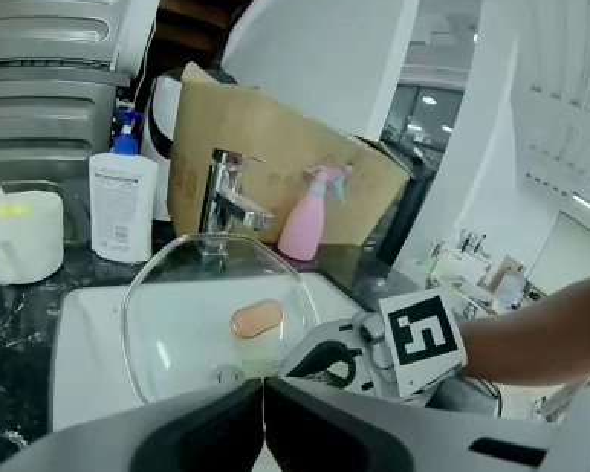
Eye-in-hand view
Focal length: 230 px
How far away from the viewer does point (54, 362) sit in cm? Tell me briefly. -> About 11.3 cm from the camera.
How far away from the viewer does point (283, 249) sit in cm? Tell me briefly. -> About 48.8 cm from the camera.
How far away from the viewer does point (179, 265) sit in cm? Tell me briefly. -> About 32.4 cm from the camera.
How far away from the viewer does point (392, 167) sit in cm? Tell me briefly. -> About 61.1 cm from the camera.
